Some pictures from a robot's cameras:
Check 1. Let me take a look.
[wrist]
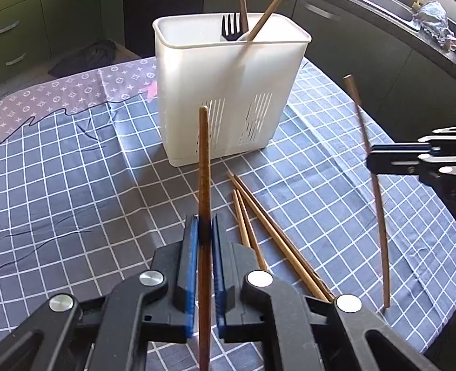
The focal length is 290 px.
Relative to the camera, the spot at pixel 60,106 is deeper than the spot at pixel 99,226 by 8.6 centimeters.
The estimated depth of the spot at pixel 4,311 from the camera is 19.4 centimeters.
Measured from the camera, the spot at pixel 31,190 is 27.5 centimeters away.
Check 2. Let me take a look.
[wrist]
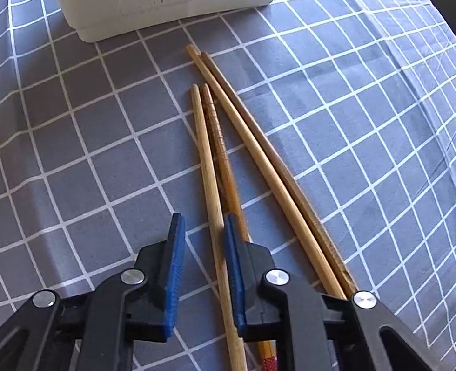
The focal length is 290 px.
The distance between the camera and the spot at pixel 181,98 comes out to 14.3 centimeters.
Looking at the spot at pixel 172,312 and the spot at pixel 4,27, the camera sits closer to the spot at pixel 172,312.
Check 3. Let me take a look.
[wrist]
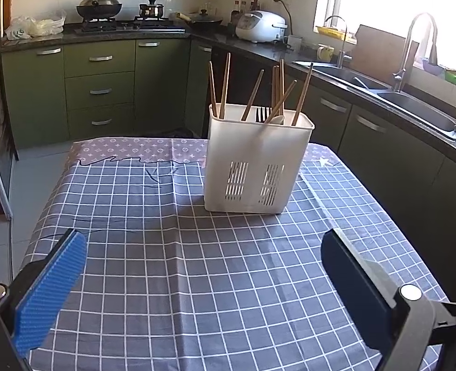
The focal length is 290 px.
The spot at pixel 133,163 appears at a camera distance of 52.3 centimeters.
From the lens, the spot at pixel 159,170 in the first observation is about 32.1 centimeters away.
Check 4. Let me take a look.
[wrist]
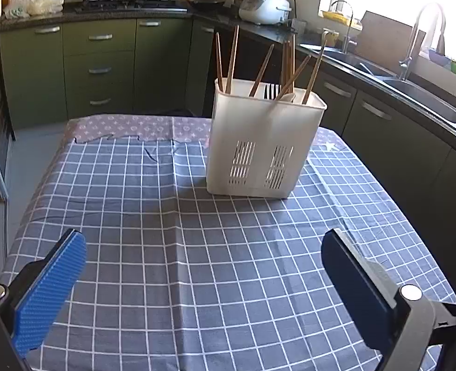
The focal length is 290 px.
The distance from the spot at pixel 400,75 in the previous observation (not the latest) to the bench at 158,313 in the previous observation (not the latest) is 135.8 centimeters.
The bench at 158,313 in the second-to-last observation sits 29.4 centimeters from the camera.
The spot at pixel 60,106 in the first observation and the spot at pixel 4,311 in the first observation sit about 29.4 centimeters from each other.
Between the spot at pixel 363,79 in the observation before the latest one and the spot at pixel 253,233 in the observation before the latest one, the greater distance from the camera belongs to the spot at pixel 363,79 in the observation before the latest one.
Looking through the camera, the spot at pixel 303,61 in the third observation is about 133.0 centimeters away.
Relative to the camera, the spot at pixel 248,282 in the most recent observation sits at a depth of 31.6 centimeters.
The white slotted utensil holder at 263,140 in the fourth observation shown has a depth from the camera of 36.5 centimeters.
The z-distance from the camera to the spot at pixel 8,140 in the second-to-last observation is 140.9 centimeters.
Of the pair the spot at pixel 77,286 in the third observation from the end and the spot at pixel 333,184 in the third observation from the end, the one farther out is the spot at pixel 333,184 in the third observation from the end.
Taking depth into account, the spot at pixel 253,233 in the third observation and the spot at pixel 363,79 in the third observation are 119.5 centimeters apart.
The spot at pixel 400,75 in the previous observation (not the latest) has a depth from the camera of 109.5 centimeters.
